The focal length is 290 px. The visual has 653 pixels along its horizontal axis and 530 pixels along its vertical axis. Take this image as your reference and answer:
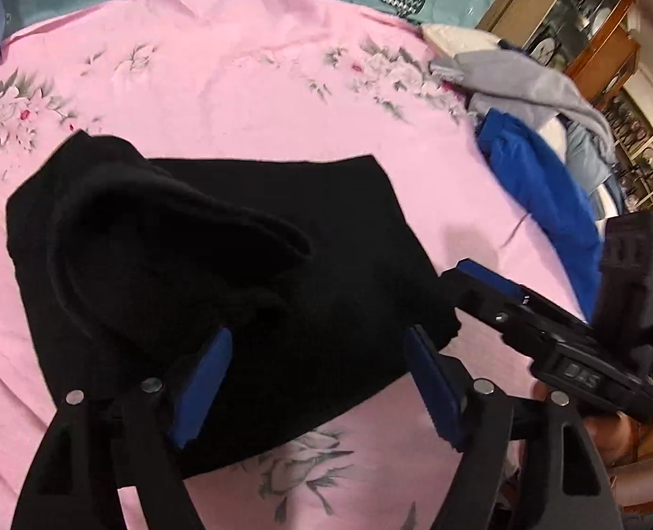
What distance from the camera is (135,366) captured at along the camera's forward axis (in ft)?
0.465

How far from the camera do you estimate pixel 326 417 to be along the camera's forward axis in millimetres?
174

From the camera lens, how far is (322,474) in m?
0.156

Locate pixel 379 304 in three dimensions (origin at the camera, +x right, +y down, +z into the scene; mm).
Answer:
(40, 30, 217)

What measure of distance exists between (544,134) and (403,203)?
0.479 meters

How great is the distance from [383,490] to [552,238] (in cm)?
45.9

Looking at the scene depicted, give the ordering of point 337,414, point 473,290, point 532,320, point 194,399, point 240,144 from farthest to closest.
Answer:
point 240,144 → point 337,414 → point 473,290 → point 532,320 → point 194,399

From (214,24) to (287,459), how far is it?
19.48 inches

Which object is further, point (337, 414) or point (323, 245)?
point (323, 245)

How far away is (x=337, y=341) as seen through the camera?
0.640 feet

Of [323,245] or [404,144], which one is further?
[404,144]

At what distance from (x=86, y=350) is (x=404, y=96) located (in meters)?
0.487

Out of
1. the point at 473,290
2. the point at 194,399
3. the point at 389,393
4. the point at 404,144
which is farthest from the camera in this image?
the point at 404,144

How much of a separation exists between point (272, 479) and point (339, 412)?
66 mm

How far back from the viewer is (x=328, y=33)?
34.3 cm

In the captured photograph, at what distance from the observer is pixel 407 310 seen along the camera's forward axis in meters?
0.222

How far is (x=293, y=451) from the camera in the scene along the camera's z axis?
16.0 centimetres

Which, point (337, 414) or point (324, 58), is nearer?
point (337, 414)

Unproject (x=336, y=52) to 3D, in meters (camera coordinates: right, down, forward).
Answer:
(0.018, -0.326, 0.355)

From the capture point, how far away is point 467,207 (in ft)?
1.079

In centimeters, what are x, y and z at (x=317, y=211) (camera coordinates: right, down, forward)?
(-0.8, -4.4, 23.4)

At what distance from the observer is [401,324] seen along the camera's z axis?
21.5 centimetres

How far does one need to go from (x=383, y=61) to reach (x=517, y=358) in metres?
0.484
